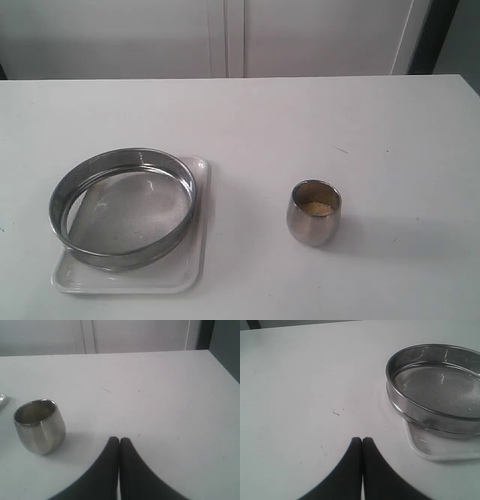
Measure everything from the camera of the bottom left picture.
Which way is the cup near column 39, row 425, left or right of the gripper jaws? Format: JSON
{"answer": "left"}
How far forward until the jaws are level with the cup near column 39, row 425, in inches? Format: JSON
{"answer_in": 6.2}
